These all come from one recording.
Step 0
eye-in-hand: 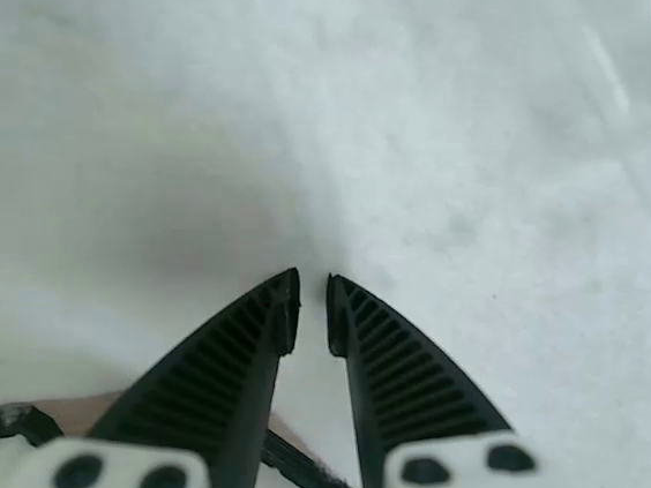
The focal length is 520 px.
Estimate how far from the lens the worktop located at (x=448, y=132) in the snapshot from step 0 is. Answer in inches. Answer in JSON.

{"result_in": 5.3}

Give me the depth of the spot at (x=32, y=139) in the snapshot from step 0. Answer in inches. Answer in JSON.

{"result_in": 5.6}

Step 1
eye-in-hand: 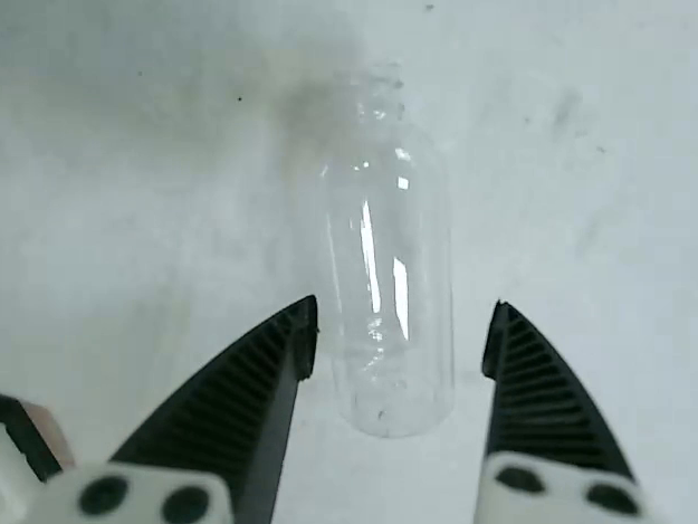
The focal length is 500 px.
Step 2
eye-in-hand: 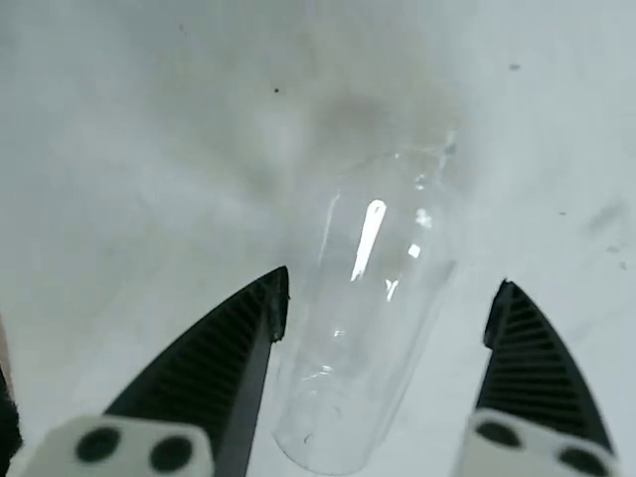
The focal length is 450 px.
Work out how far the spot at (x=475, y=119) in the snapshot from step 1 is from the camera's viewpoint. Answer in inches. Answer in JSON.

{"result_in": 6.8}

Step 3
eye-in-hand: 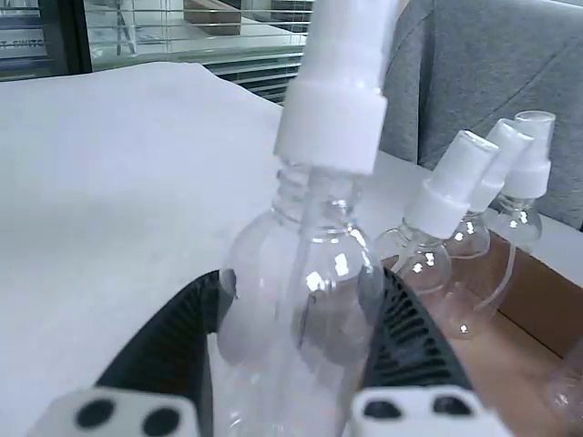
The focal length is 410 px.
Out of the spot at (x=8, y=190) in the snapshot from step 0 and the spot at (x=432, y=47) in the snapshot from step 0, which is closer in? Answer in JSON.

{"result": "spot at (x=432, y=47) in the snapshot from step 0"}

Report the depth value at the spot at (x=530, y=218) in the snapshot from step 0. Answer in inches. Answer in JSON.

{"result_in": 5.6}

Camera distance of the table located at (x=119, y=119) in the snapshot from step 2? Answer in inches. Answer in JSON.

{"result_in": 5.9}

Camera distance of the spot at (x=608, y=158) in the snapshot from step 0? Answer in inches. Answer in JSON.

{"result_in": 5.3}

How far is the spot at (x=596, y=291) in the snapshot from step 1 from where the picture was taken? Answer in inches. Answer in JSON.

{"result_in": 7.6}

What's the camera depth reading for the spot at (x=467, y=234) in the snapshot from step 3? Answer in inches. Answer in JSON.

{"result_in": 8.4}

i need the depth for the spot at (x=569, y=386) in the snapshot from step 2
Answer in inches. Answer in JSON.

{"result_in": 3.4}

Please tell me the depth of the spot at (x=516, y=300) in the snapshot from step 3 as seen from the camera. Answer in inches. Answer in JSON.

{"result_in": 11.5}

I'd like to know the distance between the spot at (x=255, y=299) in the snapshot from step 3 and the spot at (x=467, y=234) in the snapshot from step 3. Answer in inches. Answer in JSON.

{"result_in": 5.5}

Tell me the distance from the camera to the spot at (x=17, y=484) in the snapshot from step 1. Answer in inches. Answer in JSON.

{"result_in": 6.9}

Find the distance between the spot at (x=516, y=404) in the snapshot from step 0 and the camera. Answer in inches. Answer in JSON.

{"result_in": 6.6}

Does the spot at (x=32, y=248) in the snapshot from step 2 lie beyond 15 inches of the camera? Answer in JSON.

{"result": false}

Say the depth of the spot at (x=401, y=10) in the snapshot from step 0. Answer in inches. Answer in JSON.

{"result_in": 4.8}

